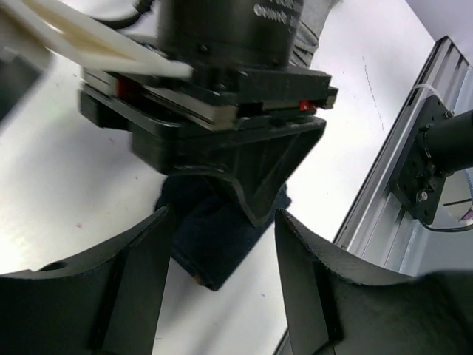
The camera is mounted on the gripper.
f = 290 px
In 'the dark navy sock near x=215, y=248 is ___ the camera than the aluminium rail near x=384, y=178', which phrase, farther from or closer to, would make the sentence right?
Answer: Closer to
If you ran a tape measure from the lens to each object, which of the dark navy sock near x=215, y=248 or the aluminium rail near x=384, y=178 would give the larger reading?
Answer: The aluminium rail
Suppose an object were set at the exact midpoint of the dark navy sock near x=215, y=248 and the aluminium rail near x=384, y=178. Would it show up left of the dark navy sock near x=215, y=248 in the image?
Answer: No
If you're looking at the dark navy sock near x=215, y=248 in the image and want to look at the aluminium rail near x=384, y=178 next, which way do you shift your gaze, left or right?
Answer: Right
